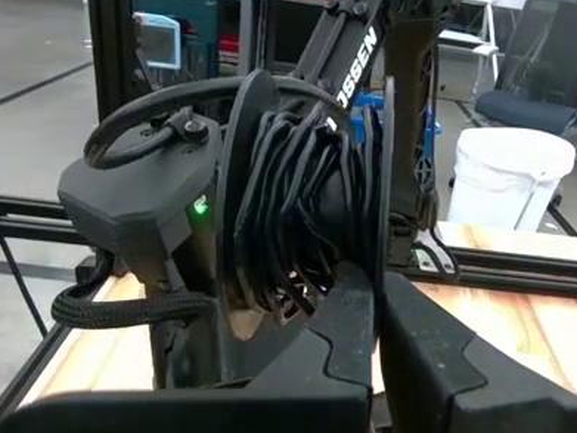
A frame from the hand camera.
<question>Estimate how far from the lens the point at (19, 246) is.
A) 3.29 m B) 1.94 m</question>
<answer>B)</answer>
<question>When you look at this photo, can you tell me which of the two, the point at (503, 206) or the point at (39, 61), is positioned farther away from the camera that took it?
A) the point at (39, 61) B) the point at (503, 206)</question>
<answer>A)</answer>
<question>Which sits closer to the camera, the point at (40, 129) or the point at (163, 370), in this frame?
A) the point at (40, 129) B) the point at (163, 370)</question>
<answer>B)</answer>
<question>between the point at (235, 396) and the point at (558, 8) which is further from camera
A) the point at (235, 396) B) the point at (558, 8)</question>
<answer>B)</answer>
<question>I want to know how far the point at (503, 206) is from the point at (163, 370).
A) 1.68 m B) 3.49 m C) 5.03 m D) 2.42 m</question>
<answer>A)</answer>
